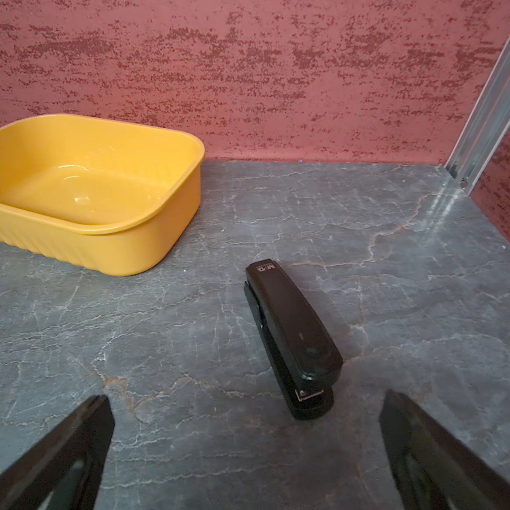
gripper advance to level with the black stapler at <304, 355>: 0.058 meters
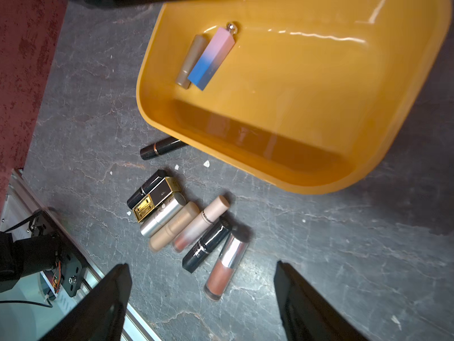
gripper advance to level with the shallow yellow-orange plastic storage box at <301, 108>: 0.147 meters
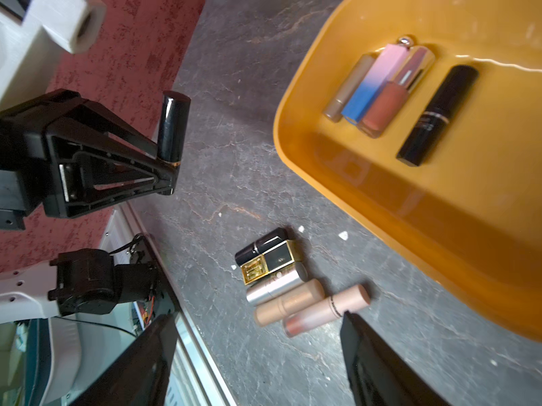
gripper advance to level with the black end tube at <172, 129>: 0.112 meters
